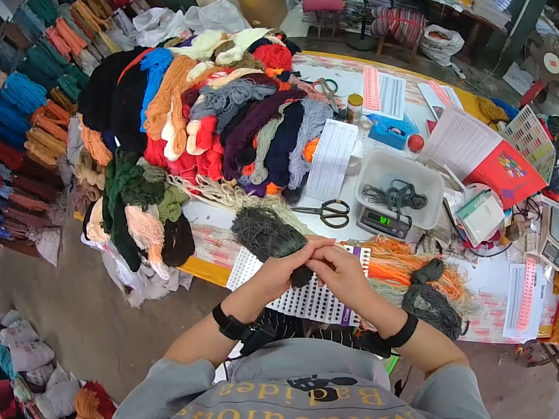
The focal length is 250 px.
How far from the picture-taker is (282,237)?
391 mm

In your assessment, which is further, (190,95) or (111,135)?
(111,135)

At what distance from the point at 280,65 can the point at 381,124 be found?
51.7 cm

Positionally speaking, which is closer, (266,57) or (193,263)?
(193,263)

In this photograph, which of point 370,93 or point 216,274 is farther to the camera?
point 370,93

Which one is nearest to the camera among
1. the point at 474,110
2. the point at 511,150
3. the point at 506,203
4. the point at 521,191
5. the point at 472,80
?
the point at 511,150

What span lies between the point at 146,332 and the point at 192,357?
5.057ft

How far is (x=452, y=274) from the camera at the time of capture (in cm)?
69.8

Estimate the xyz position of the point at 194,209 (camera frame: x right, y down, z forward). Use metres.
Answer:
(-0.330, -0.002, 0.922)

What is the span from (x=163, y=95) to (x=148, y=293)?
1231mm

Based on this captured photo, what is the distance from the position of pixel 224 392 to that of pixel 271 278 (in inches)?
7.29

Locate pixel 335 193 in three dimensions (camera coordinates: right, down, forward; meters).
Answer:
(0.194, -0.056, 0.844)

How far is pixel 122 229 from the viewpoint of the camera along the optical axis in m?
0.81

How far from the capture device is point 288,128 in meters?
0.73

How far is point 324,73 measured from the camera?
1054 millimetres

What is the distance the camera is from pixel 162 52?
2.528 feet

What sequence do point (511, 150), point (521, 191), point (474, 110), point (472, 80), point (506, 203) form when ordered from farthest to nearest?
point (472, 80) → point (474, 110) → point (506, 203) → point (521, 191) → point (511, 150)

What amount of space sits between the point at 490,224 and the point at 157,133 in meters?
1.19

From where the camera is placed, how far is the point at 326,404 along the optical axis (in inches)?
8.84

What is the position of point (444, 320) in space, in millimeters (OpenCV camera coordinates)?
(558, 375, 634)

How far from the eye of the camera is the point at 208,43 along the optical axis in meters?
0.96

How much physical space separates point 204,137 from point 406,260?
0.75 meters

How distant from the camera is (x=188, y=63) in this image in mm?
792
